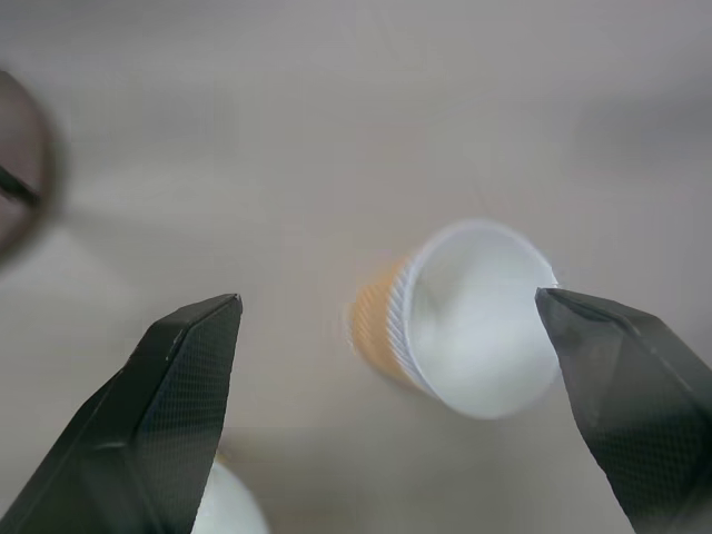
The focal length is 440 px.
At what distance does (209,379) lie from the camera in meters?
0.08

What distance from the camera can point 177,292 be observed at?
210 millimetres

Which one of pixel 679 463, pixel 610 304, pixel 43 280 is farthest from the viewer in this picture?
pixel 43 280

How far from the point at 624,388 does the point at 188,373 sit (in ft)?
0.24

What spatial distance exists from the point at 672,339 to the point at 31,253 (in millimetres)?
227

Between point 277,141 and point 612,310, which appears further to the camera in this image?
point 277,141

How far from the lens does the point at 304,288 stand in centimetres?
23.6

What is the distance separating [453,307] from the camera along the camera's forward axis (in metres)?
0.22

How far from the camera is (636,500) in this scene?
0.07 metres

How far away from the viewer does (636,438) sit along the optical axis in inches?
2.76

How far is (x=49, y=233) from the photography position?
7.63 inches

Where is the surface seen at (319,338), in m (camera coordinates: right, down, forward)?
(-0.017, 0.038, 0.234)

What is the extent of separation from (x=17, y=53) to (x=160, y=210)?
0.09 meters

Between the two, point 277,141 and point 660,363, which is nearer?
point 660,363

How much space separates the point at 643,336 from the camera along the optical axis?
7.0cm

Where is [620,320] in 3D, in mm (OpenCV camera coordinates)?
(46, 9, 75)

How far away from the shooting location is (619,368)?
0.07m

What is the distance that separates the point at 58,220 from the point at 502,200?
25.7cm

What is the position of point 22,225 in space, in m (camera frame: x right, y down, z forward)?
(-0.144, -0.018, 0.190)

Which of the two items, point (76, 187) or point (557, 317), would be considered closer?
point (557, 317)

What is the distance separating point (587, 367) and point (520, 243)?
117mm

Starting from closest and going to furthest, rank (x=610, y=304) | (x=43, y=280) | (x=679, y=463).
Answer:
(x=679, y=463) → (x=610, y=304) → (x=43, y=280)
